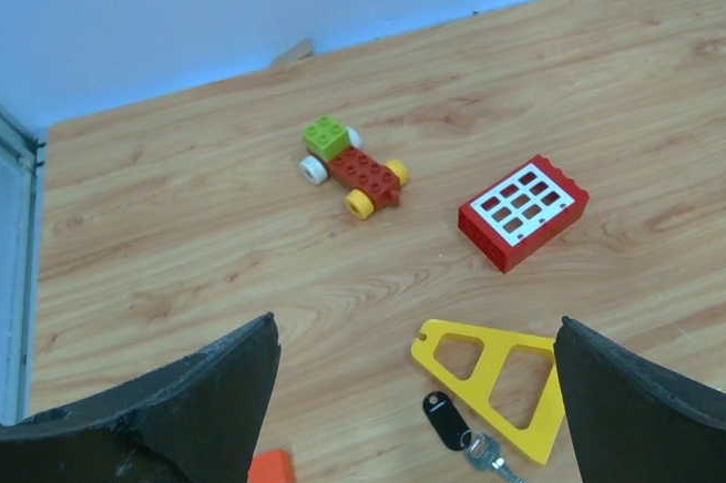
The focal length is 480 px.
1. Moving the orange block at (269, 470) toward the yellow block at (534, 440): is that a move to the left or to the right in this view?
Right.
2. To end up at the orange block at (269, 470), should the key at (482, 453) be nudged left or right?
Left.
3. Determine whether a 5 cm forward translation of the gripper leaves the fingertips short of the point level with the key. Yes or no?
No.
